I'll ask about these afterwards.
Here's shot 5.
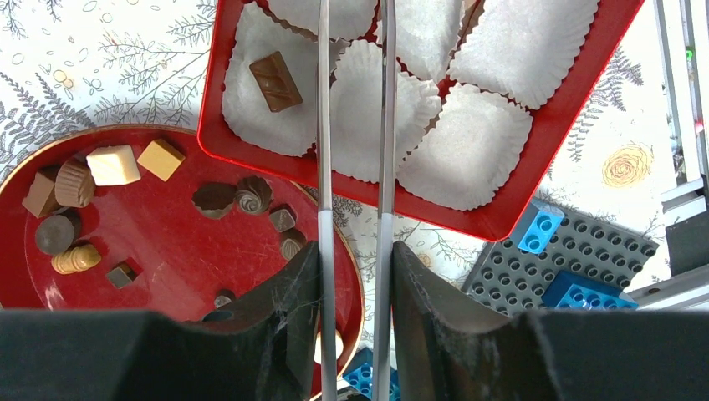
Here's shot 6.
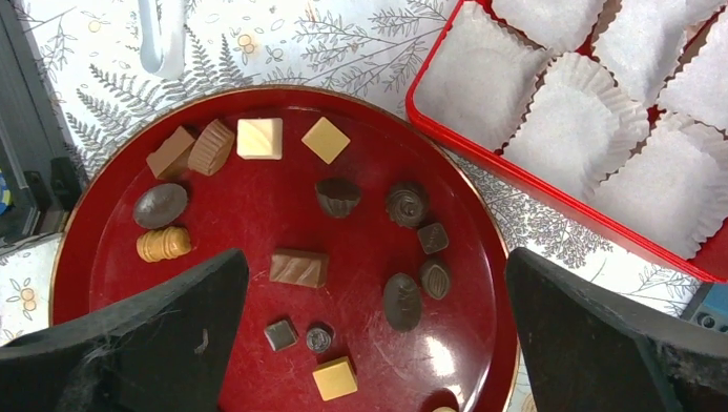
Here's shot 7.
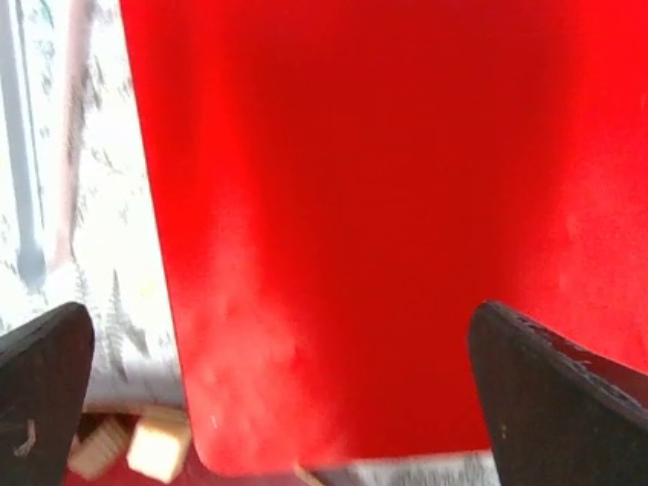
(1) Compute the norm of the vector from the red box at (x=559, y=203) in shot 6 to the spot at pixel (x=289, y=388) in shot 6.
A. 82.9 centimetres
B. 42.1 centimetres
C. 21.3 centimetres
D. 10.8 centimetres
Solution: C
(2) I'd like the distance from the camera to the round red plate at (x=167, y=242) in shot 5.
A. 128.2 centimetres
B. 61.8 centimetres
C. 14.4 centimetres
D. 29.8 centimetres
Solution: D
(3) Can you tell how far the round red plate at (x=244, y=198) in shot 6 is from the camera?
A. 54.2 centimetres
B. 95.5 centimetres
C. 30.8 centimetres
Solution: C
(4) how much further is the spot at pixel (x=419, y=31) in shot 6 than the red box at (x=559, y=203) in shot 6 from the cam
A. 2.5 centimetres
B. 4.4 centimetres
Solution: B
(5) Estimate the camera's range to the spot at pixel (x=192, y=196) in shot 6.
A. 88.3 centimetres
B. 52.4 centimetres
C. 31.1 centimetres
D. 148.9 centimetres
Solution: C
